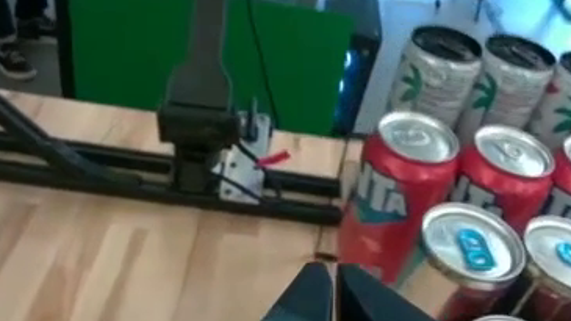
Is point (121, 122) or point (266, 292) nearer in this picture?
point (266, 292)

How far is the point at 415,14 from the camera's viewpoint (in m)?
3.48

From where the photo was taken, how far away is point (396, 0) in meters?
3.61

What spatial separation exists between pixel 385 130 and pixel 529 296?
138 millimetres

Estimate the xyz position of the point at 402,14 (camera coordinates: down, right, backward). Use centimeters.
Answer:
(-96.3, 78.3, -344.6)

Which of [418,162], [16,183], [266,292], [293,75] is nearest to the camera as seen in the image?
[418,162]

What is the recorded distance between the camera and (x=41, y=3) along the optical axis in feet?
7.79

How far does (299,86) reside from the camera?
5.267 ft

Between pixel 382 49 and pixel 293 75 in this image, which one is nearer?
pixel 293 75

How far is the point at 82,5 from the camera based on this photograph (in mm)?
1547

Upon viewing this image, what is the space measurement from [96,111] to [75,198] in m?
0.18

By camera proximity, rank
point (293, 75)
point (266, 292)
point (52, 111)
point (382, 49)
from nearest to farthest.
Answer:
point (266, 292) < point (52, 111) < point (293, 75) < point (382, 49)

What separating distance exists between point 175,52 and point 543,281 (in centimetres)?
148.2

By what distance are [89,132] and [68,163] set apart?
12.4 cm

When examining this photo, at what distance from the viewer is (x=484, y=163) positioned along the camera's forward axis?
1.077 ft

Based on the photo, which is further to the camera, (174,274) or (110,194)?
(110,194)

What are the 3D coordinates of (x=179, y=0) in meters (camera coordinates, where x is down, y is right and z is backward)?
(-0.454, -0.303, -1.495)

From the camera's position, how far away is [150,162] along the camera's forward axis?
657mm

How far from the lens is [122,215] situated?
1.980 ft

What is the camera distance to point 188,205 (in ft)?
2.06

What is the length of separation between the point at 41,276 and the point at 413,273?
16.44 inches

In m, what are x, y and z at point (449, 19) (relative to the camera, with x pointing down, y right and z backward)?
(-0.943, 1.108, -3.473)

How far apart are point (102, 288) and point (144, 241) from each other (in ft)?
0.25
